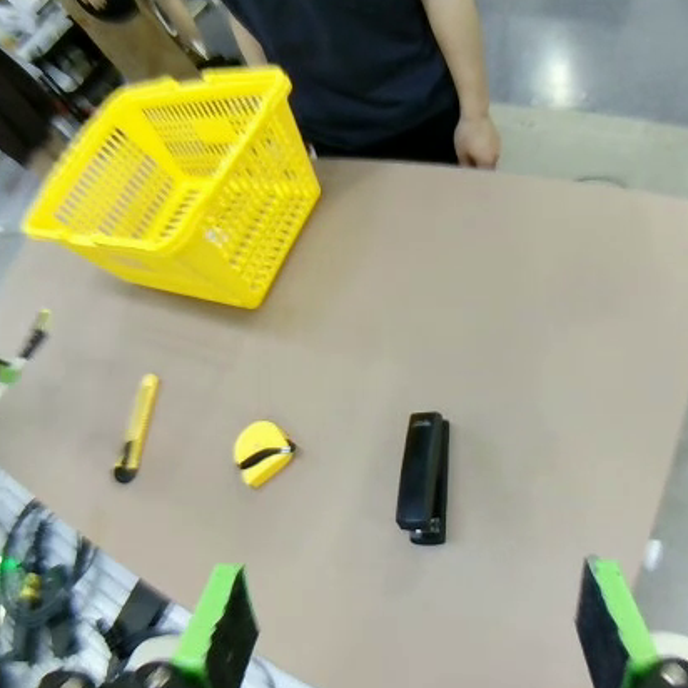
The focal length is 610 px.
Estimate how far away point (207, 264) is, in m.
0.606
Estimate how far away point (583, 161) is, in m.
1.791
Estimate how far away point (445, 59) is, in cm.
85.7
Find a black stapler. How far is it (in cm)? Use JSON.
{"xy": [421, 488], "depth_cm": 52.2}
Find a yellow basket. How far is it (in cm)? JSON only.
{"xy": [221, 184], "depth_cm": 55.8}
